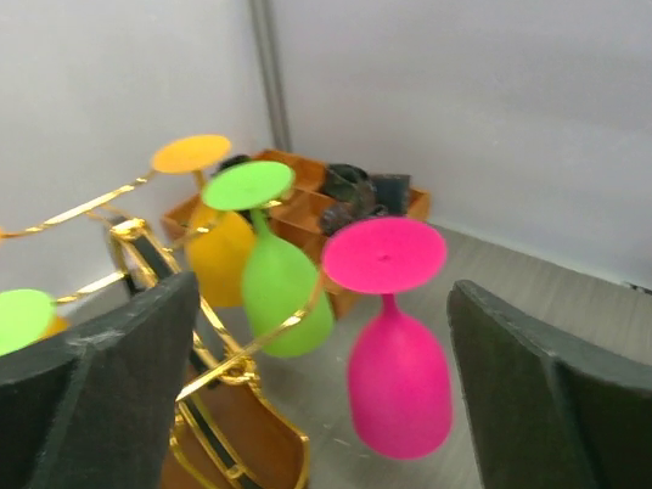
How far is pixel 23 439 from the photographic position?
0.214ft

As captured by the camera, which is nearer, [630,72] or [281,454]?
[281,454]

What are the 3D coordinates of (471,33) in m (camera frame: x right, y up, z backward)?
(0.193, 0.280, -0.619)

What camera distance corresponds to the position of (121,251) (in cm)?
32.1

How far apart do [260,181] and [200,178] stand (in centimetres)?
9.8

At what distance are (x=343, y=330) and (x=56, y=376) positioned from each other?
54.5 centimetres

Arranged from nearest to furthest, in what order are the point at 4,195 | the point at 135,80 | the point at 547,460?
the point at 547,460 < the point at 4,195 < the point at 135,80

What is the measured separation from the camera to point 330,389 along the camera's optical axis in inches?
21.30

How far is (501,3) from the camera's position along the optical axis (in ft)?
1.892

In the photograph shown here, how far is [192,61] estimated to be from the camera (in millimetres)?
742

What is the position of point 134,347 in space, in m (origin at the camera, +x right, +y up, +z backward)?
(-0.041, -0.022, -0.102)

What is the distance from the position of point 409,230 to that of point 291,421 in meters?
0.301

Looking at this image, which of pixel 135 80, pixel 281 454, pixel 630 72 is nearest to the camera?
pixel 281 454

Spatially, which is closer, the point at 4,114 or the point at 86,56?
the point at 4,114

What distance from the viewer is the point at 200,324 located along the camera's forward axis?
0.270 meters

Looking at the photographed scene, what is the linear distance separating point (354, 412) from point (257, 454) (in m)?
0.159

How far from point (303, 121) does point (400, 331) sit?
0.645 meters

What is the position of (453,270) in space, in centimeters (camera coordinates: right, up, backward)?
(17.8, -3.7, -66.8)

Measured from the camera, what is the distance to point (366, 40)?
0.720 metres

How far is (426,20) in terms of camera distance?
647 mm

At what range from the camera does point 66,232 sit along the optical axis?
668mm

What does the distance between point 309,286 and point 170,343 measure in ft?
1.004
